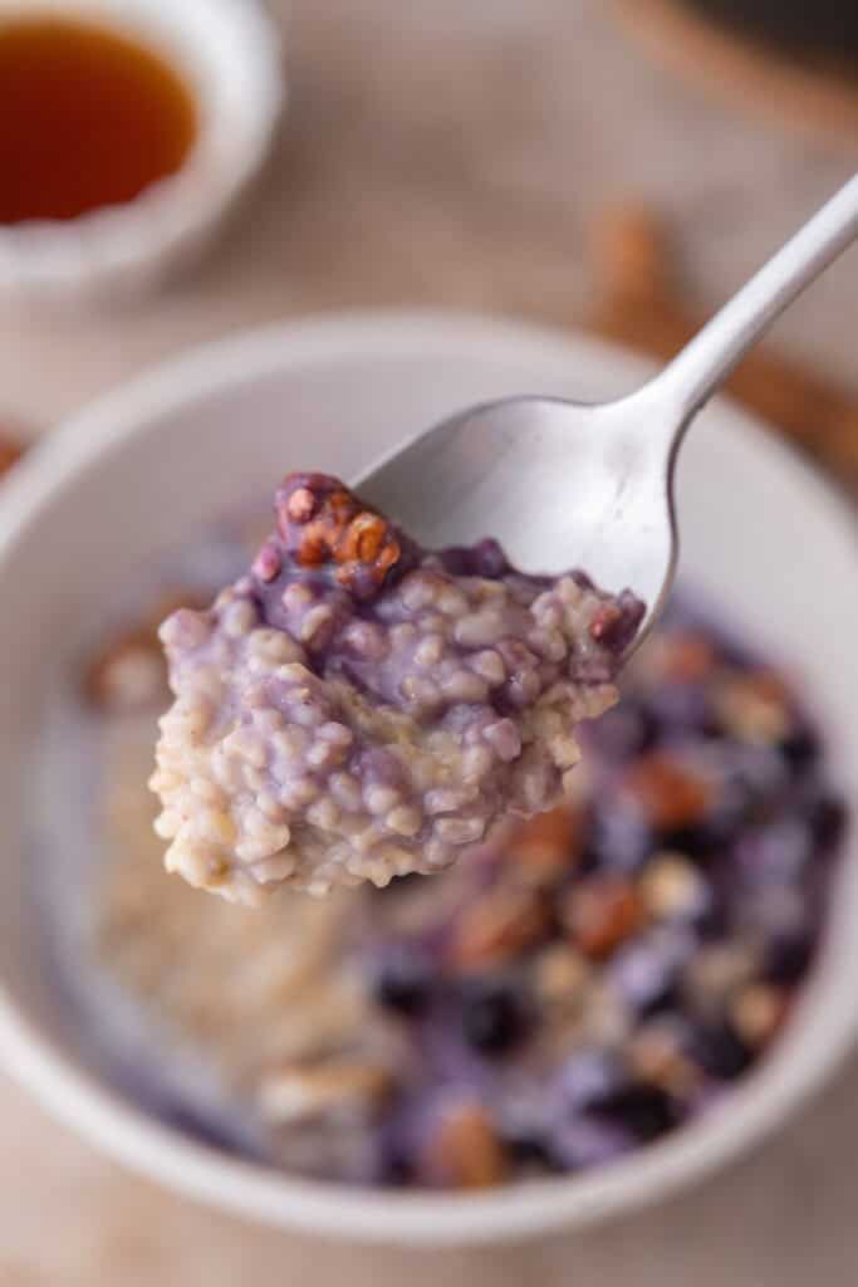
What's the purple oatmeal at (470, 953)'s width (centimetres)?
Something like 12.2 centimetres.

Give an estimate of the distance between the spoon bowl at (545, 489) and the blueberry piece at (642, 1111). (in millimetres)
Straight line: 118 millimetres.

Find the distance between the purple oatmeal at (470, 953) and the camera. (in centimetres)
It's about 43.7 centimetres away.

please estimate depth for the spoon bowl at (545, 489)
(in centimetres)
Somewhere near 34.8 centimetres.

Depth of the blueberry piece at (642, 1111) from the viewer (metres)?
Depth: 0.420 metres.

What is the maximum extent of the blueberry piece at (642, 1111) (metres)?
Around 0.012 metres long.

